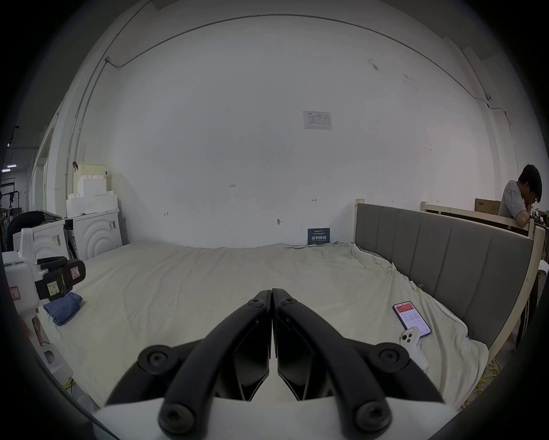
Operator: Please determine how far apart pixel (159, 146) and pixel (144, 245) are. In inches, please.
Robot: 35.1 inches
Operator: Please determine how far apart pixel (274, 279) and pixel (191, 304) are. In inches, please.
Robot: 14.2 inches
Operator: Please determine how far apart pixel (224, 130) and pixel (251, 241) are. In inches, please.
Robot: 35.5 inches
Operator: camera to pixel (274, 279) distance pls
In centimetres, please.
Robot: 68.5 centimetres
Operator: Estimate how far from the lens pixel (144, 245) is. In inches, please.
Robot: 44.2 inches
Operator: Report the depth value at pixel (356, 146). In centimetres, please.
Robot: 111.2 centimetres
